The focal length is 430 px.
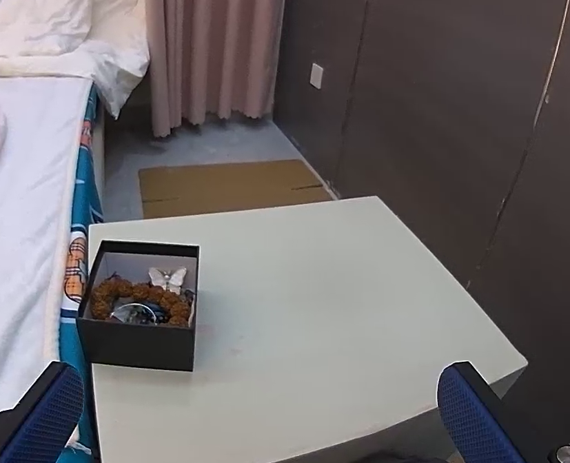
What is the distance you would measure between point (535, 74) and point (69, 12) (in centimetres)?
158.0

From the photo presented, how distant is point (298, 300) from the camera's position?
1.529 ft

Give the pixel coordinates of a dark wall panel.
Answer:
(565, 73)

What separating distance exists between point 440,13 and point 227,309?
93.4cm

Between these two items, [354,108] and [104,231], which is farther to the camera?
[354,108]

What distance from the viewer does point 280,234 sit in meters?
0.565

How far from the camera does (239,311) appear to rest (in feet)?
1.446

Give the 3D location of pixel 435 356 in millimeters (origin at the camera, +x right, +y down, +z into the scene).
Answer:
(161, 131, 417)

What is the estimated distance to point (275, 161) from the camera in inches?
69.14

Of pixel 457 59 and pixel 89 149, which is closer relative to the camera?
pixel 89 149

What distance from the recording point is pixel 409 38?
1067mm

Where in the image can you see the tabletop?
(324,300)

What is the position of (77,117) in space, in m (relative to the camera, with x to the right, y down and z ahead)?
(-0.454, -0.256, 0.833)

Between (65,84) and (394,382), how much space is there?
1114 millimetres

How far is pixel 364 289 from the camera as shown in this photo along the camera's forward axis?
19.51 inches

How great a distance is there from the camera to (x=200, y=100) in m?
1.807

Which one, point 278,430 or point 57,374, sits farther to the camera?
point 278,430

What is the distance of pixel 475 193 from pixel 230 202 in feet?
2.721

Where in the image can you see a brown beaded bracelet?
(138, 293)

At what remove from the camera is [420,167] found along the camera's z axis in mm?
1114
